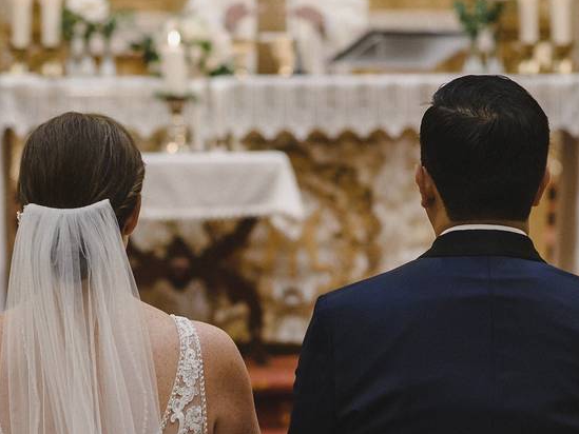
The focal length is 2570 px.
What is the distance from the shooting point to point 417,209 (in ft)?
39.9

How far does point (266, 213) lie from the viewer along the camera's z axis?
1039 cm

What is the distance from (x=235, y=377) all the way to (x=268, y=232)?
7.78 metres

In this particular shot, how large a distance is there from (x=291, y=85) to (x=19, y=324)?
25.5 feet

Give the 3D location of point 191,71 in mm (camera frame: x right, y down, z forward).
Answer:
(-472, -702, 12385)

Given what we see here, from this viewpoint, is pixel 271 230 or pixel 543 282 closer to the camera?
pixel 543 282

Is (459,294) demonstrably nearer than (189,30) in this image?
Yes

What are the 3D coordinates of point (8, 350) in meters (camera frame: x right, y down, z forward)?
(-0.44, 0.21, 3.99)

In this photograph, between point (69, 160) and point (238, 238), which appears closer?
point (69, 160)

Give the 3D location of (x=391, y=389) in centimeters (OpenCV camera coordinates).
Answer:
(14, 24, 361)

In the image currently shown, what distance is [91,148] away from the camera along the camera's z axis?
3.91 meters

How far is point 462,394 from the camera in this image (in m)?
3.54

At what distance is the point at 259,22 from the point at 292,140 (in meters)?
1.42

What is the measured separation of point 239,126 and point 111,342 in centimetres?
793

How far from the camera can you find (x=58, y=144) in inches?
154

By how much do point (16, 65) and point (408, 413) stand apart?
9.37 metres

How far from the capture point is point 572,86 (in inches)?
476

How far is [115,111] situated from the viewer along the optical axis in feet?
40.4

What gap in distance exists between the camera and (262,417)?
10.5 metres

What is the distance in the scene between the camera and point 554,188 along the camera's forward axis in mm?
18507

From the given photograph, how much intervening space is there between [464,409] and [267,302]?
8411mm
